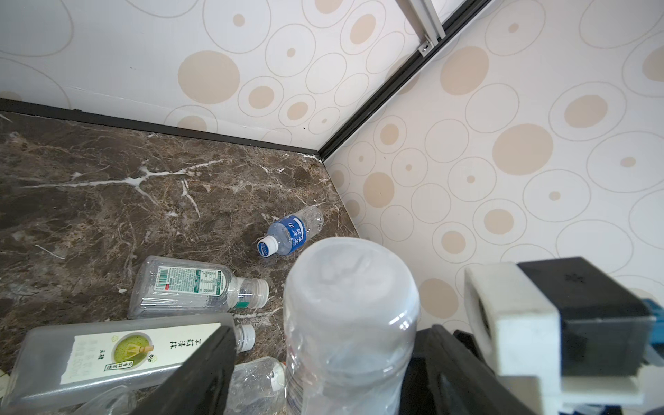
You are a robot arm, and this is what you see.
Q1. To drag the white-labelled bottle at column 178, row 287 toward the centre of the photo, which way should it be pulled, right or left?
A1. Right.

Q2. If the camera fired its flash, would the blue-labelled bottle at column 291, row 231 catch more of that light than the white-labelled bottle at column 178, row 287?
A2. No.

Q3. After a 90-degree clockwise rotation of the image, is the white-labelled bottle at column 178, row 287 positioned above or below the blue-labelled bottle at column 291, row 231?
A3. Above.

